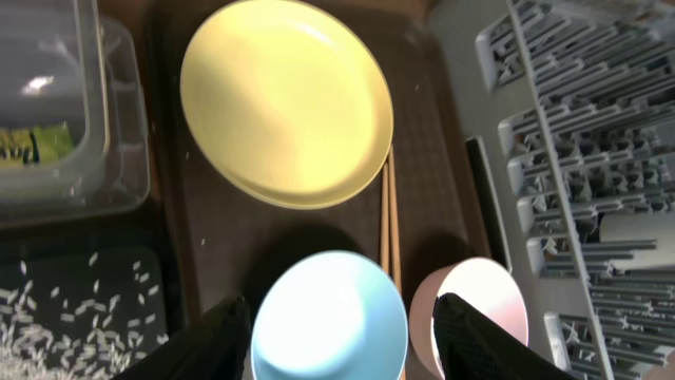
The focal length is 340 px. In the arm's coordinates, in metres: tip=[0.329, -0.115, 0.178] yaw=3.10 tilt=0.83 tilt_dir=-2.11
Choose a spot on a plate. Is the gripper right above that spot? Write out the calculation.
Plate: at (287, 100)
Spot straight below the gripper: (224, 288)
Gap right in the image ≈ 0.037 m
Gap up in the image ≈ 0.159 m
Image right, in the arm's axes = (cos(yaw), sin(yaw)) = (cos(3.10), sin(3.10)) = (-0.999, 0.042)
Image up, in the arm's axes = (-sin(yaw), cos(yaw)) = (-0.042, -0.999)
Move = gap right * image right + gap up * image up = 0.037 * (-0.999, 0.042) + 0.159 * (-0.042, -0.999) = (-0.044, -0.157) m
Goal = tip + move = (0.329, -0.115) + (-0.044, -0.157) = (0.285, -0.272) m
Distance to move = sqrt((-0.044)^2 + (-0.157)^2) = 0.163 m
Lined up (within 0.02 m)? 0.163 >= 0.02, so no
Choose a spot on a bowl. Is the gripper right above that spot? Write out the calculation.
Bowl: at (331, 323)
Spot straight below the gripper: (224, 288)
Gap right in the image ≈ 0.087 m
Gap up in the image ≈ -0.028 m
Image right, in the arm's axes = (cos(yaw), sin(yaw)) = (cos(3.10), sin(3.10)) = (-0.999, 0.042)
Image up, in the arm's axes = (-sin(yaw), cos(yaw)) = (-0.042, -0.999)
Move = gap right * image right + gap up * image up = 0.087 * (-0.999, 0.042) + (-0.028) * (-0.042, -0.999) = (-0.086, 0.032) m
Goal = tip + move = (0.329, -0.115) + (-0.086, 0.032) = (0.243, -0.083) m
Distance to move = sqrt((-0.086)^2 + 0.032^2) = 0.092 m
Lined up (within 0.02 m)? 0.092 >= 0.02, so no
